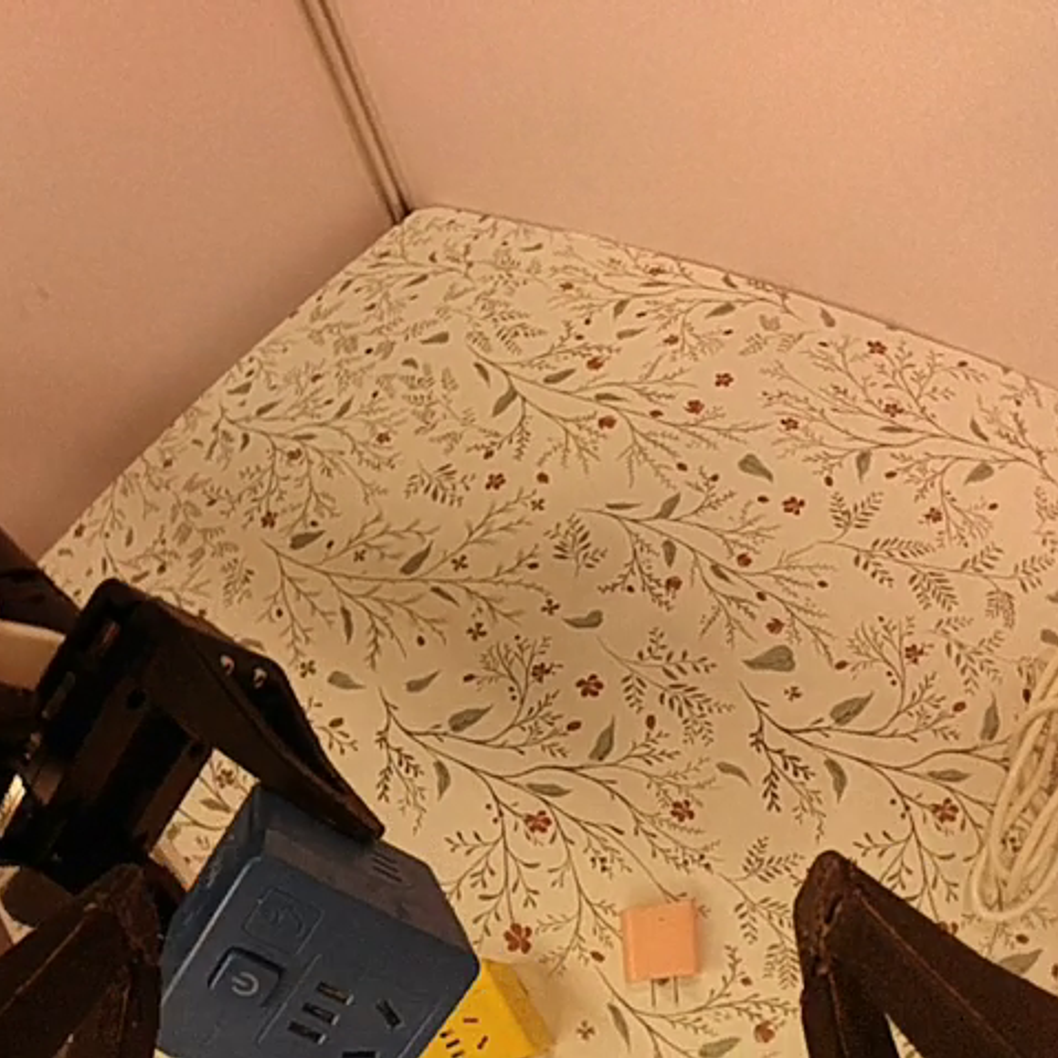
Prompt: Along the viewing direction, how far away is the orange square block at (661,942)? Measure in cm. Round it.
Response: 35 centimeters

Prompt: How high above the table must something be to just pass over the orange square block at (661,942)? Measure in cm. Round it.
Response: 3 centimeters

